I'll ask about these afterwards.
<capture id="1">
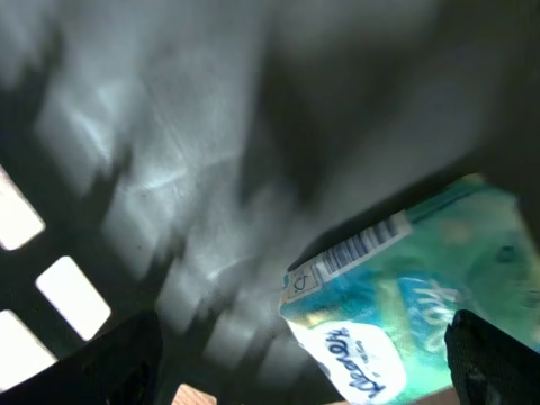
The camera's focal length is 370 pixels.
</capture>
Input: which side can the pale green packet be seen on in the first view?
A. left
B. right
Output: B. right
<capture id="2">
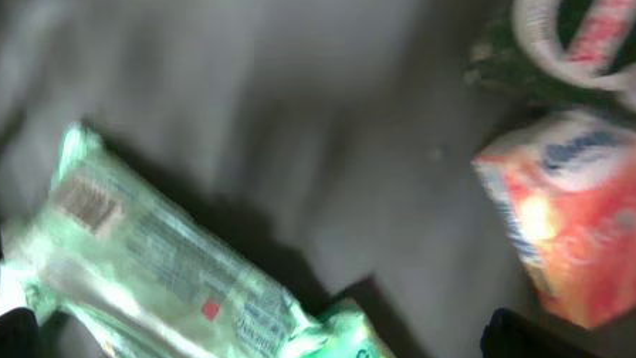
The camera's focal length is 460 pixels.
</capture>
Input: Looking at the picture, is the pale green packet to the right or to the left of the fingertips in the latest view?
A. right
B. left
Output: B. left
